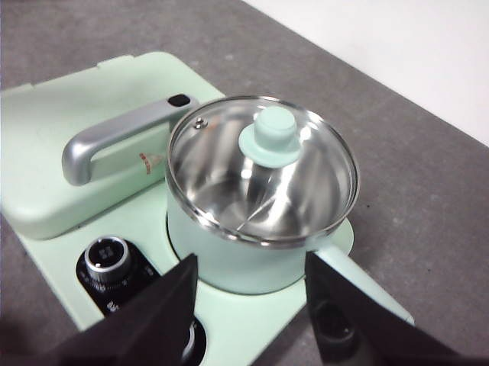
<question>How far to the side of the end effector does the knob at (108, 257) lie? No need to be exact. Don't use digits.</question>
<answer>Eleven centimetres left</answer>
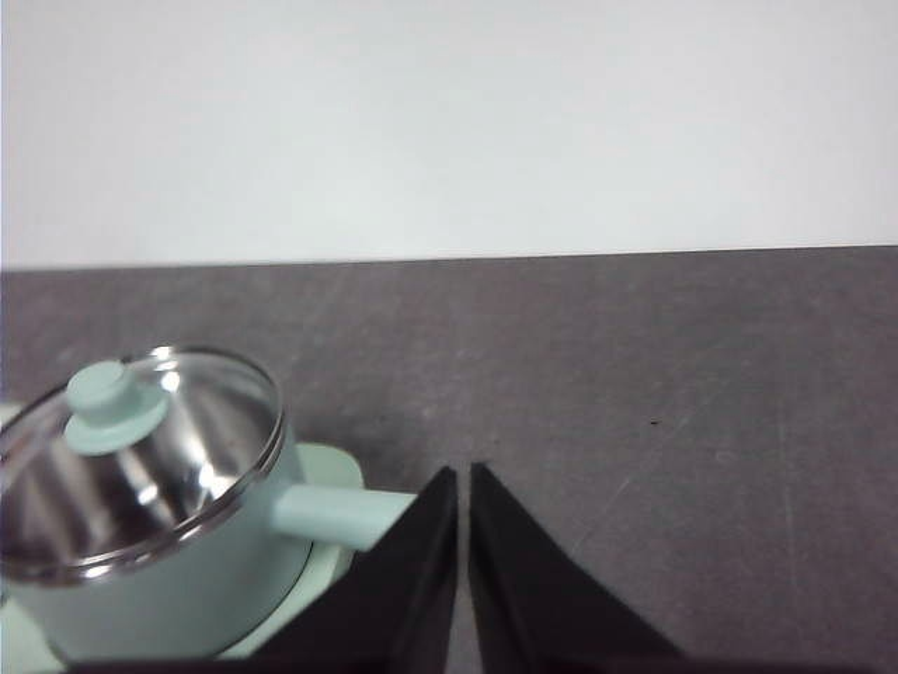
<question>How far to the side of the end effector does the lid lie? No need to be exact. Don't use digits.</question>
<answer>Twenty centimetres left</answer>
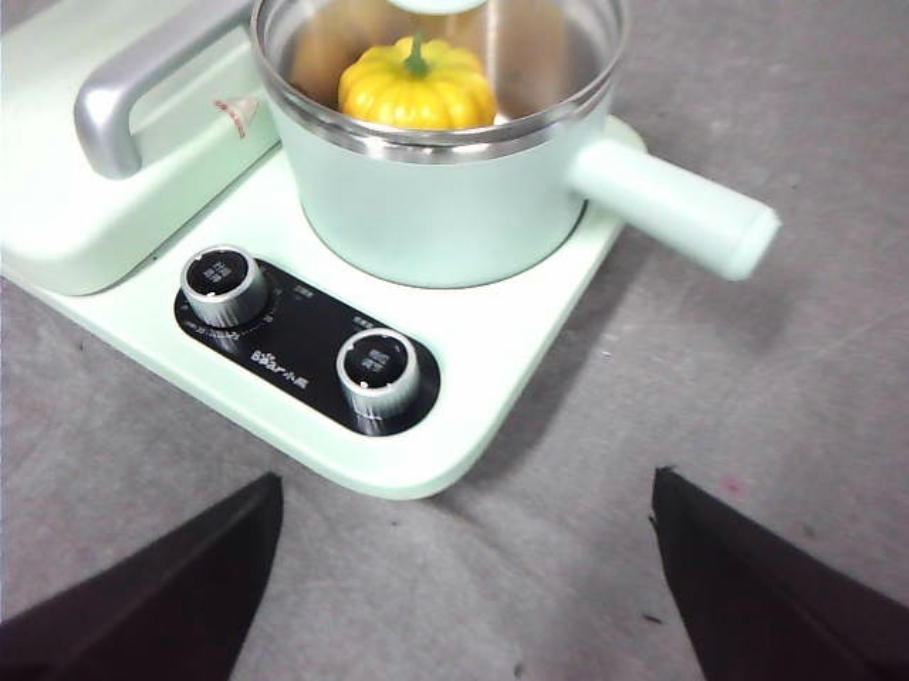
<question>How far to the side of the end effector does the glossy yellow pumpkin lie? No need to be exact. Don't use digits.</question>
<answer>Three centimetres left</answer>
